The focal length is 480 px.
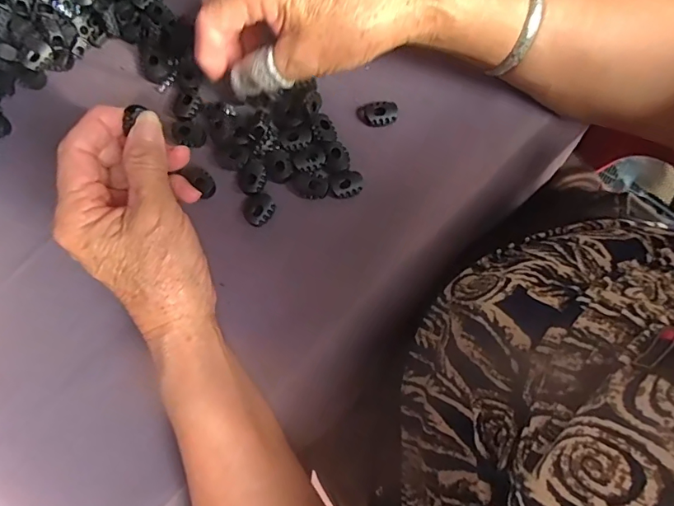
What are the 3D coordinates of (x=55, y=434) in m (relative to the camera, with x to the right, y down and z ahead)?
(-0.178, 0.115, 0.301)

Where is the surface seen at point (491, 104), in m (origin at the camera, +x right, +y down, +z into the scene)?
(0.108, -0.104, 0.332)

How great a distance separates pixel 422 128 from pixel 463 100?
36 mm

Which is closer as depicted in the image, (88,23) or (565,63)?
(565,63)

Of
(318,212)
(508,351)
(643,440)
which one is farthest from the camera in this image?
(318,212)

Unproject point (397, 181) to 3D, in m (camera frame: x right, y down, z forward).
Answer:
(0.041, -0.048, 0.321)

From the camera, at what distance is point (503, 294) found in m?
0.298

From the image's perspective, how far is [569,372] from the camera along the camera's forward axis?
0.247 meters

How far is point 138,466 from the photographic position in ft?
0.971

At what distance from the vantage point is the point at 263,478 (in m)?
0.251

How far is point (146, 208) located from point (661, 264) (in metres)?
0.287

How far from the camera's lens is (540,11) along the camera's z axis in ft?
0.886

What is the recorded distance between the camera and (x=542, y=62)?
283 millimetres

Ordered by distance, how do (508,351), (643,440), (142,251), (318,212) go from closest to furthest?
(643,440)
(142,251)
(508,351)
(318,212)

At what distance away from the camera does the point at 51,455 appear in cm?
29.8

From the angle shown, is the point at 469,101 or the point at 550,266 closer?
the point at 550,266

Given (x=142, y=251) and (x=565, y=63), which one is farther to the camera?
(x=565, y=63)

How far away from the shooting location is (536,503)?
0.206 metres

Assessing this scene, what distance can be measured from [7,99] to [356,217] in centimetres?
26.2

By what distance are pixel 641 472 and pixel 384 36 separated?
9.39 inches

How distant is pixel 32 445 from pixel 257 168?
0.741ft

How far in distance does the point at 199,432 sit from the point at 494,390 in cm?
16.6

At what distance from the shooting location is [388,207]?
1.042 ft
